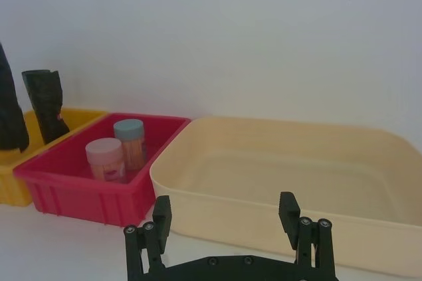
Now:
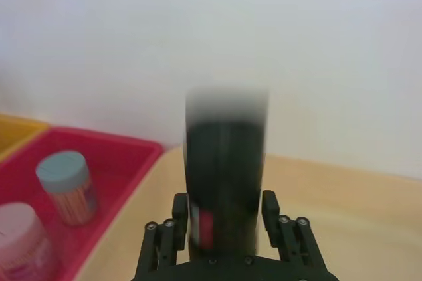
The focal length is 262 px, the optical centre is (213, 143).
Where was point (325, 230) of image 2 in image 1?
[298, 160]
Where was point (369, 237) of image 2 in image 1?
[329, 162]
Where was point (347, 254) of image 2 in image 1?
[313, 171]
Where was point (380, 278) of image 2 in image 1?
[335, 180]
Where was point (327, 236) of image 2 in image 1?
[300, 163]
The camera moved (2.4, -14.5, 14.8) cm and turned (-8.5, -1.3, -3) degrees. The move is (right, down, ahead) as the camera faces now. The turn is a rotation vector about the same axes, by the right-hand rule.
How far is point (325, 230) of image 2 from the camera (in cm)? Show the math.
Same point in image 1: (298, 160)
Lens distortion: small
Corrected for the turn = (298, 160) rotated by (8.5, 1.3, 3) degrees = (305, 126)
Shift in y = 126 - 230 = -104 px
Pixels from centre = 126 - 143 = -17 px
Depth = (focal length × move down - pixels from centre × move ahead) / shift = (262 × (-14.5) - (-17) × 14.8) / (-104) = (-3799 - (-251.6)) / (-104) = -3547.4 / (-104) = 34.1 cm
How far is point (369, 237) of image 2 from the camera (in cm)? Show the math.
Same point in image 1: (329, 162)
Lens distortion: small
Corrected for the turn = (329, 162) rotated by (8.5, 1.3, 3) degrees = (336, 129)
Shift in y = 129 - 237 = -108 px
Pixels from centre = 129 - 143 = -14 px
Depth = (focal length × move down - pixels from centre × move ahead) / shift = (262 × (-14.5) - (-14) × 14.8) / (-108) = (-3799 - (-207.2)) / (-108) = -3591.8 / (-108) = 33.3 cm
